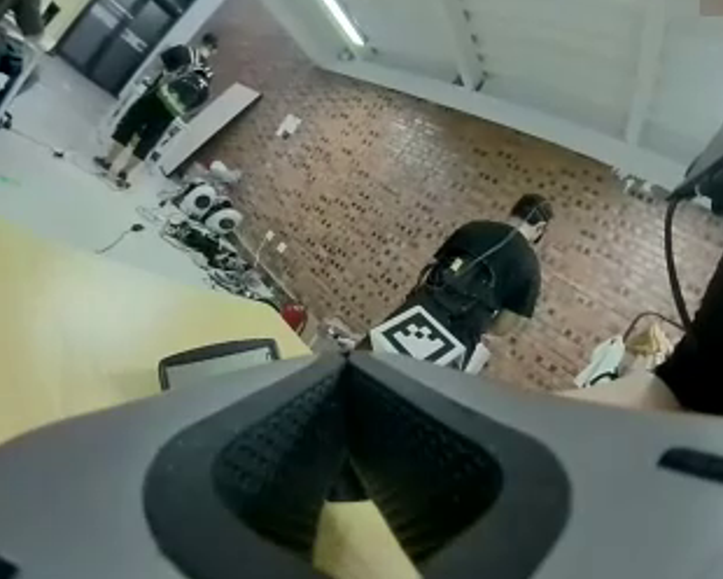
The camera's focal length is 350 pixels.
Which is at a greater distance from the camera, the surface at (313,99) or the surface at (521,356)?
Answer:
the surface at (313,99)
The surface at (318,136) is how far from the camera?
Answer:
3.36 m
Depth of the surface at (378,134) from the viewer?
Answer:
3.10 m
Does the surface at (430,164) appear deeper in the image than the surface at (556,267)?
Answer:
yes
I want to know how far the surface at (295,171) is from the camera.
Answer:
3.42 m
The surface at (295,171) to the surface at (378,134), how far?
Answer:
0.96 m
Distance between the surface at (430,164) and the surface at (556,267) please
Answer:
1.31 m
